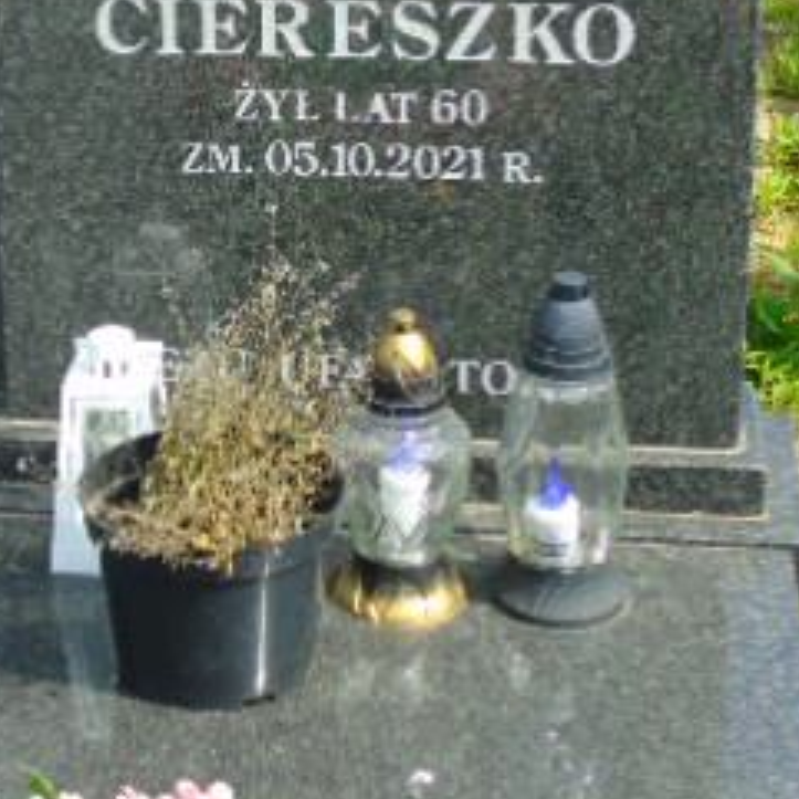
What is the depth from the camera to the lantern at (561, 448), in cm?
181.4
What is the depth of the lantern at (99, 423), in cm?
219.5
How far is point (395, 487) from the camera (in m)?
2.036
